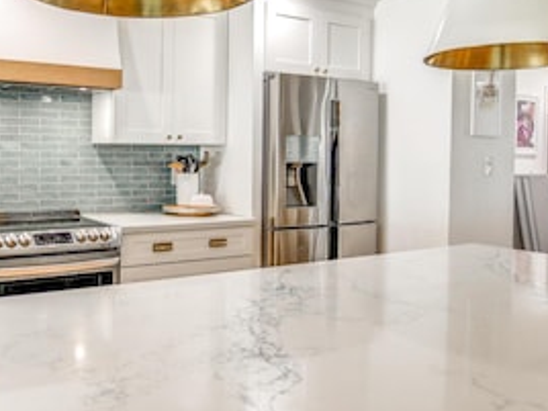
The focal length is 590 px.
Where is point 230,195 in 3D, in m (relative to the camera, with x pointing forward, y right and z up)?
(3.67, -0.29, 0.07)

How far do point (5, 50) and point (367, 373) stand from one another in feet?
7.89

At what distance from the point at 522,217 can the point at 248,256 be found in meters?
2.78

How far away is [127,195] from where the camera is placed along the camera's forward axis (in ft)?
11.6

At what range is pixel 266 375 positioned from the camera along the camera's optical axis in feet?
3.34

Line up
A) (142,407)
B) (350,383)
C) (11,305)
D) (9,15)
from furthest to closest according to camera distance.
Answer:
1. (9,15)
2. (11,305)
3. (350,383)
4. (142,407)

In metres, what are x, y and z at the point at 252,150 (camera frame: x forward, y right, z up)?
(3.50, -0.15, 0.34)

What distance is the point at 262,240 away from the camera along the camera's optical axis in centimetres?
354

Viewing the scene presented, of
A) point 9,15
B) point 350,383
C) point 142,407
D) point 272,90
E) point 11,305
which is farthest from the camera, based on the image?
point 272,90

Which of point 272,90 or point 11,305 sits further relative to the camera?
point 272,90

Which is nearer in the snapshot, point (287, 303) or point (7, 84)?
point (287, 303)

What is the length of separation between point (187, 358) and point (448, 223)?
2872mm

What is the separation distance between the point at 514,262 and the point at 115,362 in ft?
5.03

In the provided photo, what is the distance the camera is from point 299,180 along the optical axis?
356cm

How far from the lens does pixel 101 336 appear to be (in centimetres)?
115

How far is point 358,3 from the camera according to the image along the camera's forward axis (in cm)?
396

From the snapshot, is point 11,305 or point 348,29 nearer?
point 11,305

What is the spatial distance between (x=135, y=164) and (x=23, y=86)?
0.87 meters

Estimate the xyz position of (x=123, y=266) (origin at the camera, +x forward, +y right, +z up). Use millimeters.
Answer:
(2927, -773, -307)

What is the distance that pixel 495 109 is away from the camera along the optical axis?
3.97 metres

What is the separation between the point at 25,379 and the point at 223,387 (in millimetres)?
318

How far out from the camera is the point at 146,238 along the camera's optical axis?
118 inches

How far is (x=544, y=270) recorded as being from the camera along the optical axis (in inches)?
79.4
